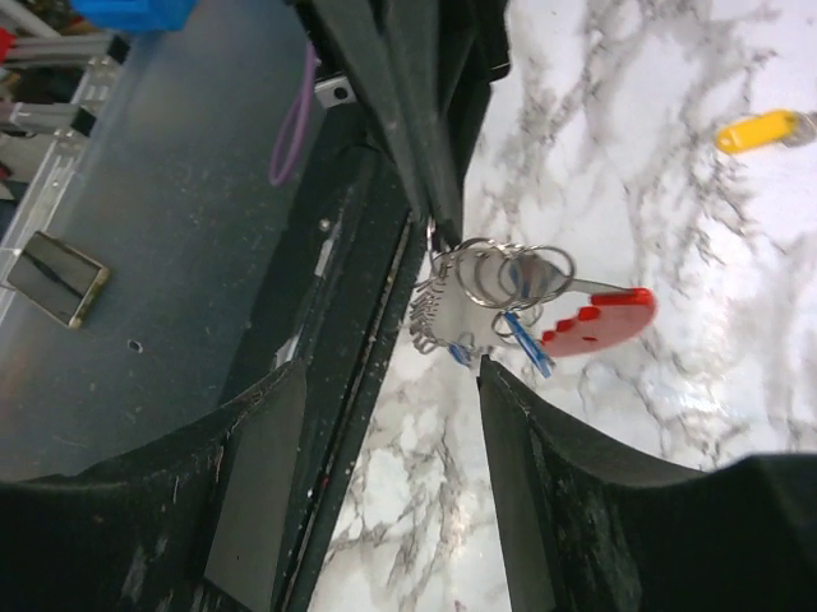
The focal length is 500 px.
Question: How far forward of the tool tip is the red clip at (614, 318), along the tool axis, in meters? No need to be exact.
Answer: 0.03 meters

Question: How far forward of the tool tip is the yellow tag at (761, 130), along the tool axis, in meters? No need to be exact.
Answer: 0.24 meters

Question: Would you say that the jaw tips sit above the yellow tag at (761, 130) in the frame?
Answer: no

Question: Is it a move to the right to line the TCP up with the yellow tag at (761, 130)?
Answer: yes

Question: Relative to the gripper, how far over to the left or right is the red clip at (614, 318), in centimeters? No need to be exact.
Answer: right: 8 centimeters

